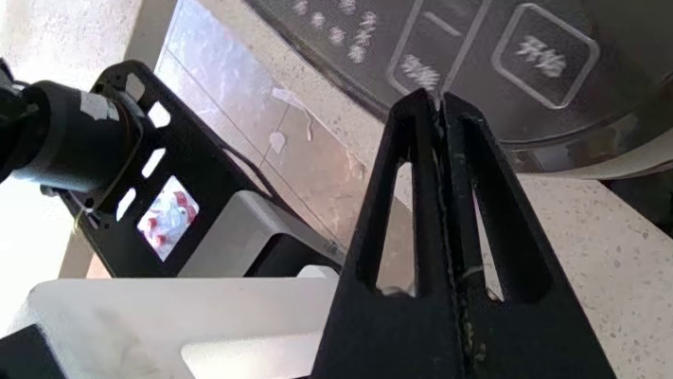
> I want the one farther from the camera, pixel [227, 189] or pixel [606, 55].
Out of pixel [227, 189] and pixel [606, 55], the one further from the camera is pixel [227, 189].
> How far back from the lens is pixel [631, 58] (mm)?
Pixel [631, 58] is at a depth of 125 mm.
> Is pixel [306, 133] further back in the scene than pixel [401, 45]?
Yes.
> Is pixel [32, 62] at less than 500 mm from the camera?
No.
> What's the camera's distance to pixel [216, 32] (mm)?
The camera sees pixel [216, 32] at a depth of 535 mm.
